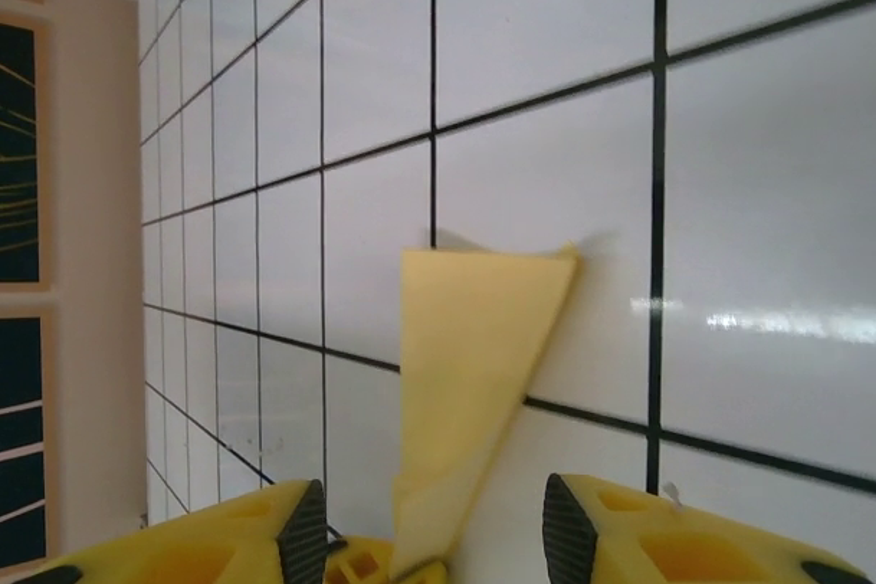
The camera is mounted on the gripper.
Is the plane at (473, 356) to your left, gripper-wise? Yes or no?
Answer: no
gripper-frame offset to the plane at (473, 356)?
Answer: right by 17 millimetres, then down by 43 millimetres, then forward by 114 millimetres
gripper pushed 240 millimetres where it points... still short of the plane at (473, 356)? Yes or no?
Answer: no
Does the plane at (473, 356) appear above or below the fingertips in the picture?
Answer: above
